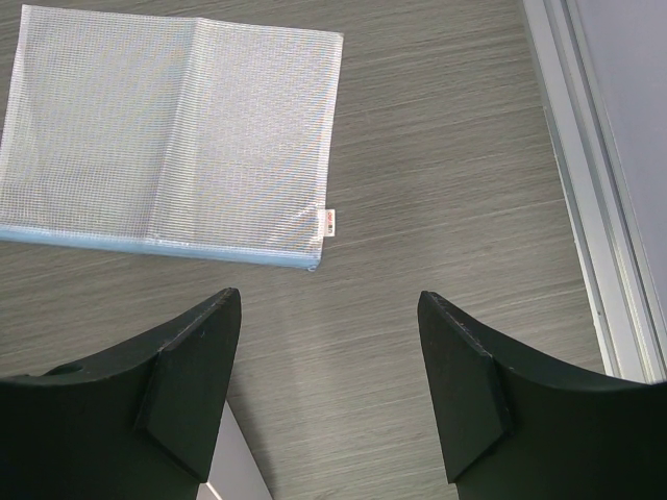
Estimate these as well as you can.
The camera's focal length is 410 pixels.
Assess if the point at (477, 326) is at a larger distance from the camera than the point at (72, 249).
No
How far is it from the point at (355, 78) over to the point at (226, 128), in meters? No need to be exact.
0.14 meters
Checking: how far is the point at (368, 158) from the point at (566, 43), in meters? No need to be exact.
0.25 meters
How far away from the viewer does the point at (520, 214) sit, in meters? No need to be exact.
0.40 meters
Distance of the point at (368, 158) from camera < 0.27 meters?
No
